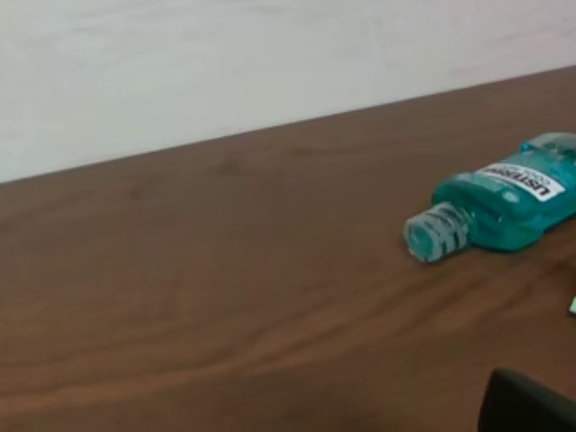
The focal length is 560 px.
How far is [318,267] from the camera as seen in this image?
1.297ft

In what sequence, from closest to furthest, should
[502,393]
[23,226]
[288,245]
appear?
1. [502,393]
2. [288,245]
3. [23,226]

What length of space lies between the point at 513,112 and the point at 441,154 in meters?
0.110

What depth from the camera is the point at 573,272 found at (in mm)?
371

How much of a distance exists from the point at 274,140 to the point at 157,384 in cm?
32.9

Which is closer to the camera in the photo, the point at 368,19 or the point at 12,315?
the point at 12,315

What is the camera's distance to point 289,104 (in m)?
0.605

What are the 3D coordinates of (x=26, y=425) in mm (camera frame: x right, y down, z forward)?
(-145, 117, 289)

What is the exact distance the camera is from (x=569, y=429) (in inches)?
3.21

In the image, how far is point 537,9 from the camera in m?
0.628

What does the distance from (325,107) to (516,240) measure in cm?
28.8

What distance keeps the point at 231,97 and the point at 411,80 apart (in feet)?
0.639

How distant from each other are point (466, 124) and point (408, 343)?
0.307 metres

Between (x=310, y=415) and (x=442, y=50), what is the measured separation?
1.495 feet

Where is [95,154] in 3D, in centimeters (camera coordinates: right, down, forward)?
(-20.7, -6.7, 57.5)

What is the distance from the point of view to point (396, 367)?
12.37 inches

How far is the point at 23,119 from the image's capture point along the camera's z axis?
0.538 meters

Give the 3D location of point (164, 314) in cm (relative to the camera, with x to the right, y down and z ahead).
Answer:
(-8.3, 6.5, 36.3)

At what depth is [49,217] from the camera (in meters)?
0.488

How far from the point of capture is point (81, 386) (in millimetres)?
312

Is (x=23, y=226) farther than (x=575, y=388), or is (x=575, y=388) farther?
(x=23, y=226)

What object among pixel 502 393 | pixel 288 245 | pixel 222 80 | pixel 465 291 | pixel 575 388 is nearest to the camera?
pixel 502 393

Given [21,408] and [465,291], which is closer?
[21,408]
